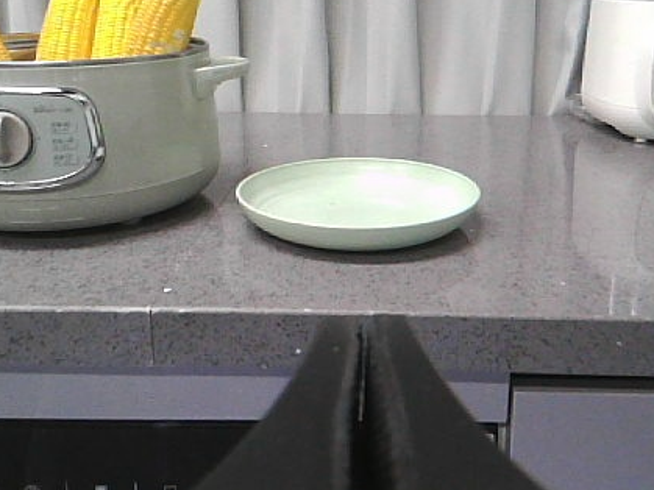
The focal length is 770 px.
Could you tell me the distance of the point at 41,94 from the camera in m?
0.55

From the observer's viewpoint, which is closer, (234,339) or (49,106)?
(234,339)

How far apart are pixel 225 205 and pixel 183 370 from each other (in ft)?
0.69

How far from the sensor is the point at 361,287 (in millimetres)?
515

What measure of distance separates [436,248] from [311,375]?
489 mm

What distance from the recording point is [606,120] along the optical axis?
925 millimetres

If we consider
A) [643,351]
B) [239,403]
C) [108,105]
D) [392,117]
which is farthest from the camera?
[392,117]

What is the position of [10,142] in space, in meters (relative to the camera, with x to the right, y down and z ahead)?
(-0.218, -0.071, 0.546)

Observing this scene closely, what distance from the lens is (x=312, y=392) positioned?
0.306ft

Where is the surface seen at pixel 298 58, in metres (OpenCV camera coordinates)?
(-0.039, -0.260, 1.066)

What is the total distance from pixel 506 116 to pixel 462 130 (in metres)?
0.12

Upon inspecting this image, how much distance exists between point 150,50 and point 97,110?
3.26 inches

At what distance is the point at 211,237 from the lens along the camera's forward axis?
0.60 meters

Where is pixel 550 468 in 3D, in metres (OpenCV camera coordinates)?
(0.147, 0.147, 0.520)

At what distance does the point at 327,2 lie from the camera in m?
1.04

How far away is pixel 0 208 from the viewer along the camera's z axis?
57.3 cm

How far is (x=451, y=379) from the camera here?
505 millimetres

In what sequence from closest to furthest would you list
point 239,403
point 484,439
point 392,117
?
point 484,439 → point 239,403 → point 392,117

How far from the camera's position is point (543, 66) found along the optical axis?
3.434ft

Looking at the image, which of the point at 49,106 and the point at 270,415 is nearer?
the point at 270,415

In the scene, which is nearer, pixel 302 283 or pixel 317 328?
pixel 317 328

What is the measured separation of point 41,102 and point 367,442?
0.50 m

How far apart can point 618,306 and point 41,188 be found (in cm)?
40.2
